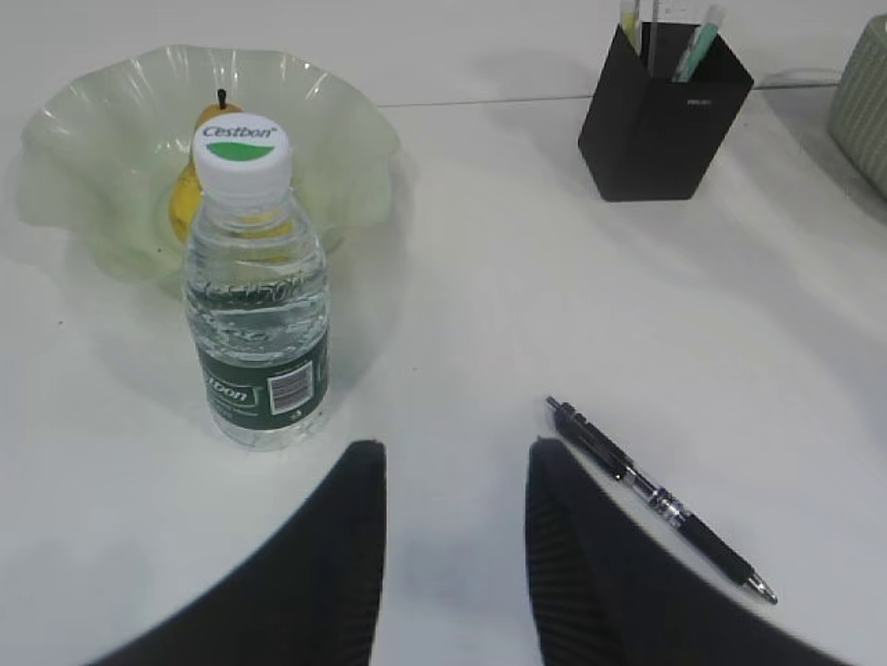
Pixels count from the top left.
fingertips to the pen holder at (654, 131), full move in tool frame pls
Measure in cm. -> right by 13.7 cm, up by 1.9 cm and forward by 37.5 cm
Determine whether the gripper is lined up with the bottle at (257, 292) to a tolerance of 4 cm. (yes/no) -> no
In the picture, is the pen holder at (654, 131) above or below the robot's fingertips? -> above
